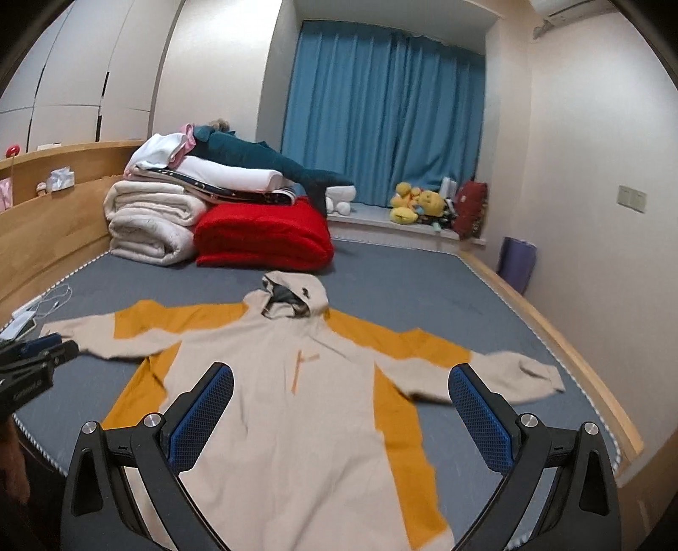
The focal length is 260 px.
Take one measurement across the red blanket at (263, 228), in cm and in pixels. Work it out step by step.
True size ≈ 25.7 cm
Edge pixels: (263, 204), (263, 267)
Size in the image = 267 - 204 = 63 px
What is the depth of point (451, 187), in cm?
180.1
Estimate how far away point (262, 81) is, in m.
1.142
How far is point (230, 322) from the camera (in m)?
0.676
